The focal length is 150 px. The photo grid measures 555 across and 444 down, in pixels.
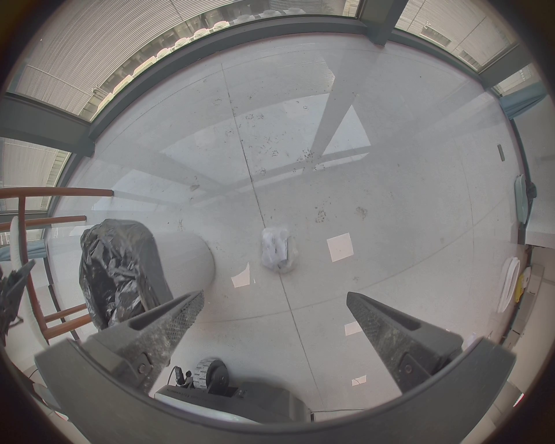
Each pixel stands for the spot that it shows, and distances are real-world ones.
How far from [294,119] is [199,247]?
410mm

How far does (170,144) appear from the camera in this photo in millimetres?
384

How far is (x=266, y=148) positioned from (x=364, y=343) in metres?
0.667

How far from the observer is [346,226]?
0.358m

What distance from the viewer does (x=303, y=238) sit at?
14.51 inches

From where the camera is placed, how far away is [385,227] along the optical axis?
1.143 feet

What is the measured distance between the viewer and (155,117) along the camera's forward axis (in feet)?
1.264

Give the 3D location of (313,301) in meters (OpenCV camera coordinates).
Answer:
(0.103, 0.213, 0.375)

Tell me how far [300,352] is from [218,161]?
62.2cm

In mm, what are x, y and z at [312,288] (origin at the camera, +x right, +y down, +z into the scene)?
(97, 173, 373)

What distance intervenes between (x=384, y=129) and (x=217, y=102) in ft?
1.647

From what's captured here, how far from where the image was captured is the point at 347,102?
33.7cm

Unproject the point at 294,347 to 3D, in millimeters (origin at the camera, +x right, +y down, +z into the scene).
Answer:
(60, 387, 384)

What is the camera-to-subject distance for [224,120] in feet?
1.206

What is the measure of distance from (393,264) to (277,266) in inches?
13.20

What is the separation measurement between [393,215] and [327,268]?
0.232 m

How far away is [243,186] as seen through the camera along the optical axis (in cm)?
37.3

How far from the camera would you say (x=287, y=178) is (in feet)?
1.192
